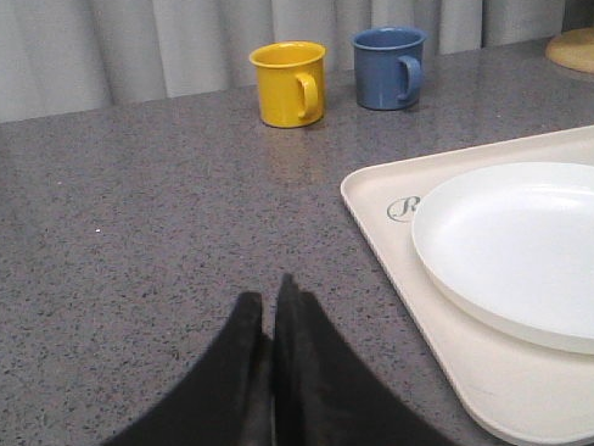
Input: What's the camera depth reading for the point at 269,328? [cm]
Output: 35.9
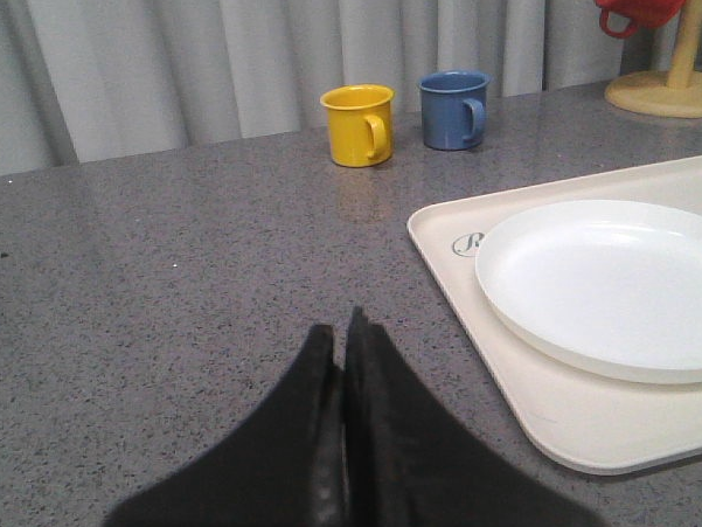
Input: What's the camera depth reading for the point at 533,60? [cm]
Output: 73.6
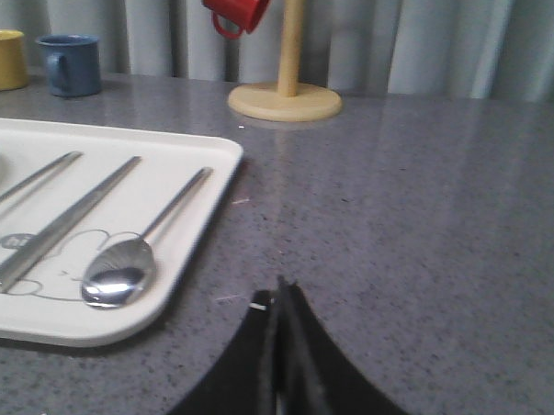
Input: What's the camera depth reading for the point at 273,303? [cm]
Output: 10.4
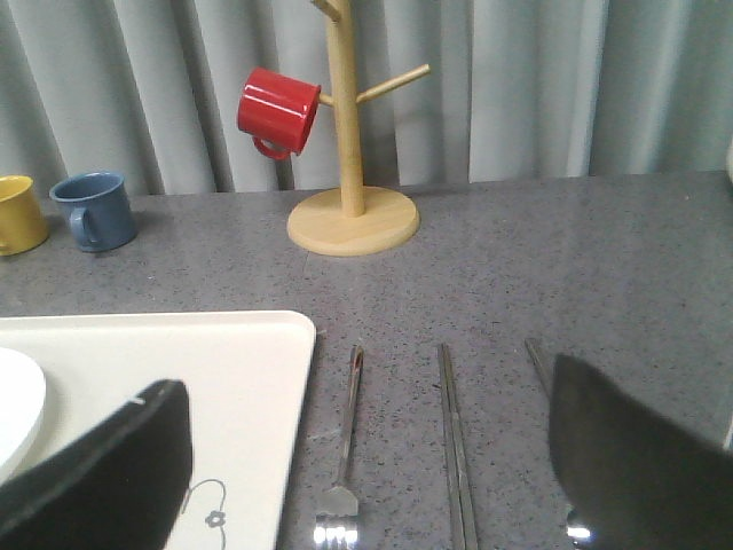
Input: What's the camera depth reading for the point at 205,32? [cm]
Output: 64.3
